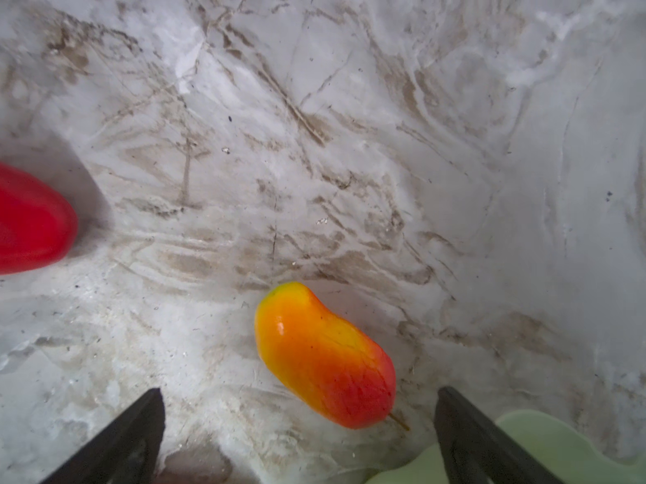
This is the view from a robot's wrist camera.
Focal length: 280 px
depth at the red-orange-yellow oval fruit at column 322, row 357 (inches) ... 5
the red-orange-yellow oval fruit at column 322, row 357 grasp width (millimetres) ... 38
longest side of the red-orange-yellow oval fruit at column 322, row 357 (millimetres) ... 76
